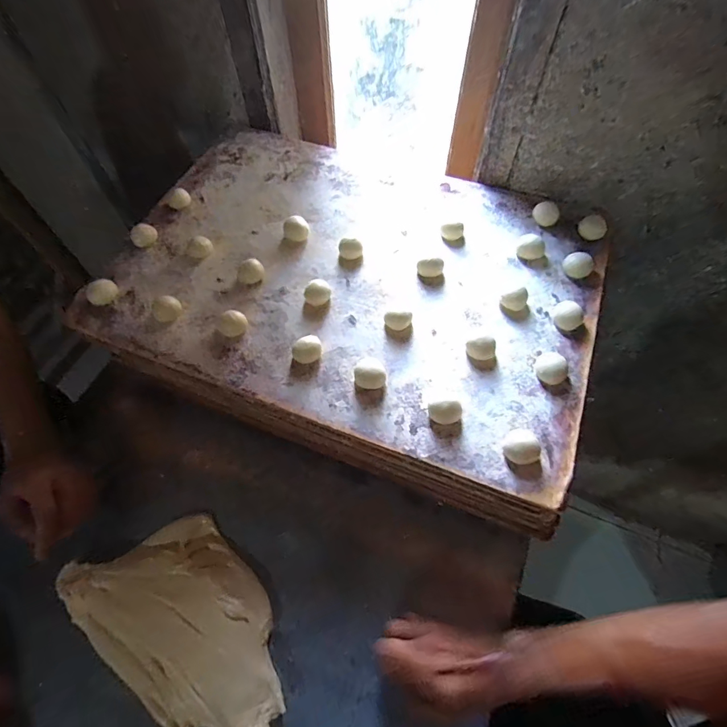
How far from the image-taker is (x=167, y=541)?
486 mm

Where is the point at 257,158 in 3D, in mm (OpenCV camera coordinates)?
(-169, -327, 674)

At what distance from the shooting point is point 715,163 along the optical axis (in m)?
0.50

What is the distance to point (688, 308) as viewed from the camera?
26.76 inches

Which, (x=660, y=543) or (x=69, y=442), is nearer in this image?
(x=69, y=442)

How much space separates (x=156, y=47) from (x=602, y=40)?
2.090 feet

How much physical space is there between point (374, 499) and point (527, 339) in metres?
0.28

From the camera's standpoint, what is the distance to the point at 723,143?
0.48 m

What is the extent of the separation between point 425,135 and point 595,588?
1.44 metres

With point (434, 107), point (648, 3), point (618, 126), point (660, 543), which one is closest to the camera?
point (648, 3)

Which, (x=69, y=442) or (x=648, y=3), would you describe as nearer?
(x=648, y=3)

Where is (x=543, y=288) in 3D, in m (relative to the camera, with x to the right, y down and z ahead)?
(0.221, -0.092, 0.516)

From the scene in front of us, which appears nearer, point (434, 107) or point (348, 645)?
point (348, 645)

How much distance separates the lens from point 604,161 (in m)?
0.55

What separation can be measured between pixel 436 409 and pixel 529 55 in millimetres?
422

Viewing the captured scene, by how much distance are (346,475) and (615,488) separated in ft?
3.69

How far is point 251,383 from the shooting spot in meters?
0.47

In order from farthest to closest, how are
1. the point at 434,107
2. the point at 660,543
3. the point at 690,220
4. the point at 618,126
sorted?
the point at 660,543 → the point at 434,107 → the point at 690,220 → the point at 618,126

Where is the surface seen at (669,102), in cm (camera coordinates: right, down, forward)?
(34.3, -29.3, 47.0)

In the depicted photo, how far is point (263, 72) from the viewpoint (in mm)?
647

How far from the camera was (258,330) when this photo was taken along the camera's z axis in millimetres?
505

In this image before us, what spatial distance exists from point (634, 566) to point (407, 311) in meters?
1.32

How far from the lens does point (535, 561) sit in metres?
1.44
